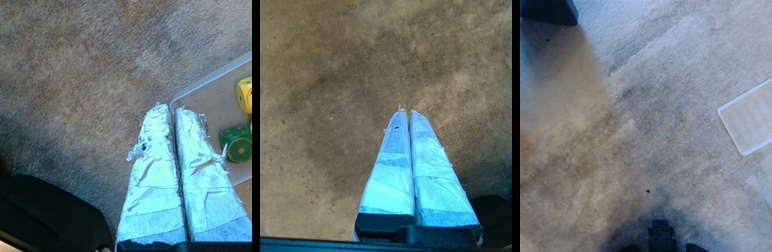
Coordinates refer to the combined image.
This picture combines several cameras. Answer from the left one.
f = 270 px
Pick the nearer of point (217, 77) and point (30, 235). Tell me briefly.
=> Point (30, 235) is in front.
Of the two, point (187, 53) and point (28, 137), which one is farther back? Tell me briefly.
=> Point (28, 137) is more distant.
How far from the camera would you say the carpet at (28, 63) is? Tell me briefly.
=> It's 47.5 cm away.
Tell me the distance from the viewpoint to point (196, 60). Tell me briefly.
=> That's 44.3 cm.
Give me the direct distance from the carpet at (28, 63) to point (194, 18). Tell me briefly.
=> They're about 28.9 cm apart.
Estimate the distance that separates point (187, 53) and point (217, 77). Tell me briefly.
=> I'd say 6.5 cm.
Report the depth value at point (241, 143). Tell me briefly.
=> Roughly 42.4 cm.
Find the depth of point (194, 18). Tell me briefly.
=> It's 42.4 cm away.
